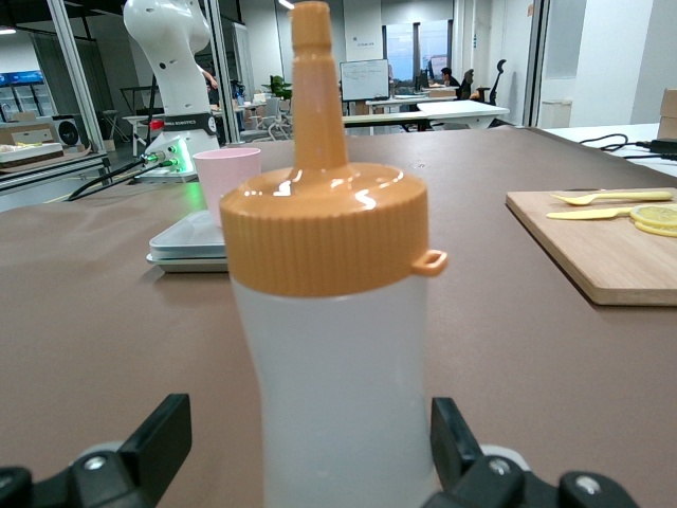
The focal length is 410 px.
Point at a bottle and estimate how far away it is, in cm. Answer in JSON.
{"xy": [332, 261], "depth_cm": 9.3}
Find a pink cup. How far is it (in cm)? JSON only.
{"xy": [224, 168], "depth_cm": 43.6}
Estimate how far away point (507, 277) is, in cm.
39.6
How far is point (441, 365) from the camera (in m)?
0.281
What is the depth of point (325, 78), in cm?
9.5
